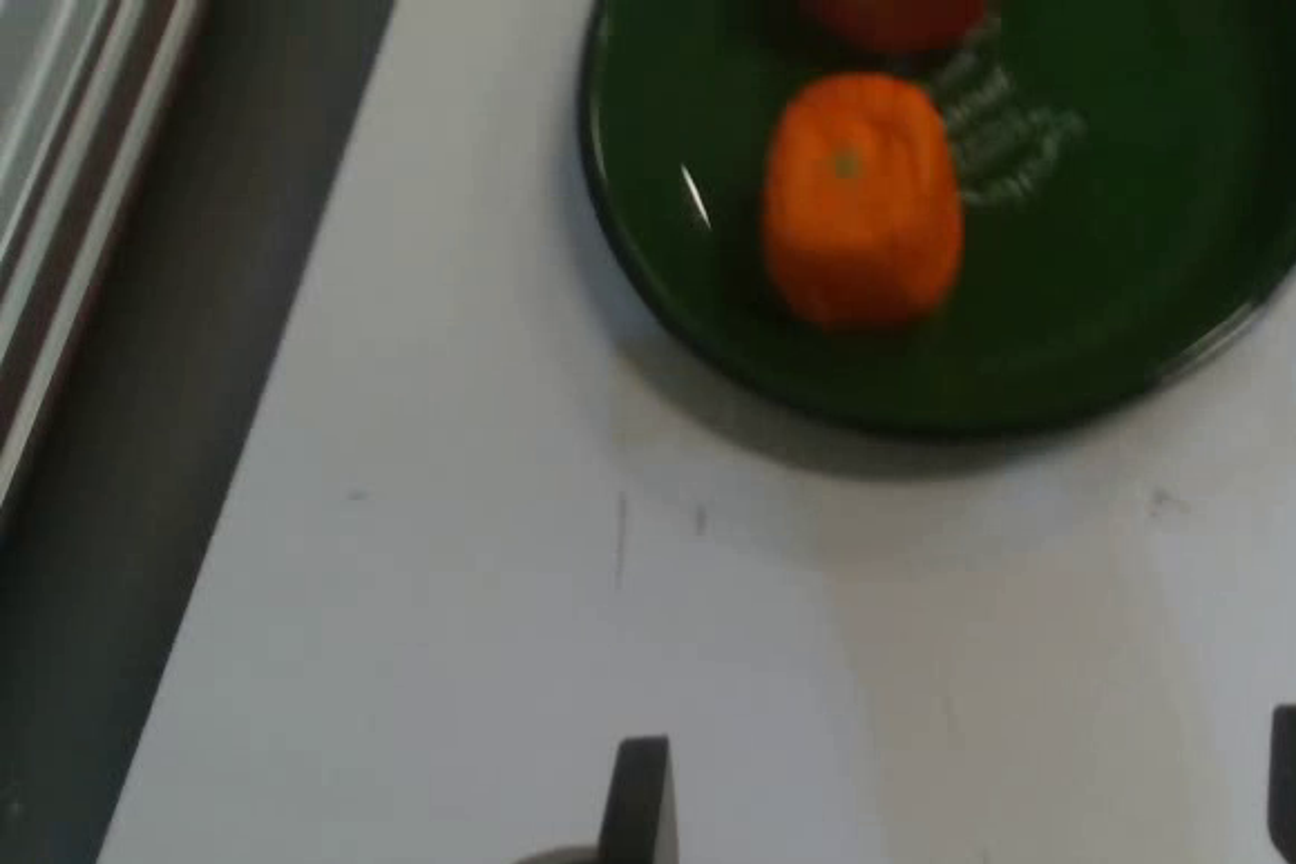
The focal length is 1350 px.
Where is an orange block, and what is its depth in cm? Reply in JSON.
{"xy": [865, 197], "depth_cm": 37.3}
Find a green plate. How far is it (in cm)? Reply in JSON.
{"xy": [1163, 311], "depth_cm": 38.5}
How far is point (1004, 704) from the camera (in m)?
0.373
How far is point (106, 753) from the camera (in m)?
0.415
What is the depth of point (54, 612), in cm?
43.0
